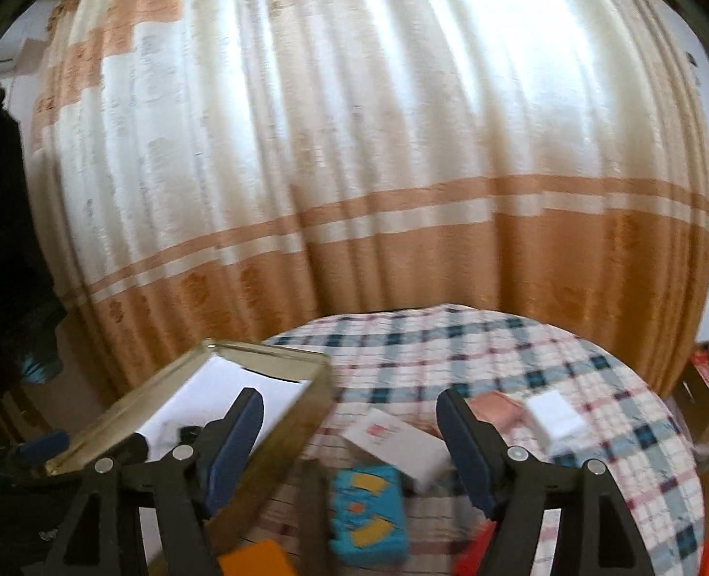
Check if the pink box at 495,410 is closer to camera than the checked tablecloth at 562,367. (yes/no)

yes

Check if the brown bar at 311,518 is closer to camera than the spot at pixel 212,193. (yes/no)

yes

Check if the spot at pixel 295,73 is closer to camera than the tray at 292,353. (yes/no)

no

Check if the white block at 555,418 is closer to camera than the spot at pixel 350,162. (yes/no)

yes

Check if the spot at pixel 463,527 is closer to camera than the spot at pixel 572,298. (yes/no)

yes

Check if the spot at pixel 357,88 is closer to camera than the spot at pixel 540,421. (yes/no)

no

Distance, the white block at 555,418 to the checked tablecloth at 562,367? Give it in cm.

8.9

